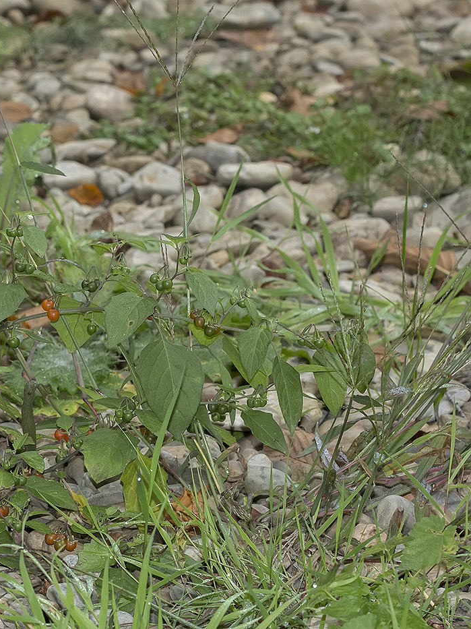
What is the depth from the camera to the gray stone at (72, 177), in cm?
269.2
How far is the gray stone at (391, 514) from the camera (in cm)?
206.4
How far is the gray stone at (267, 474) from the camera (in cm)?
211.6
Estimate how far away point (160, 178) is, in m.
2.648
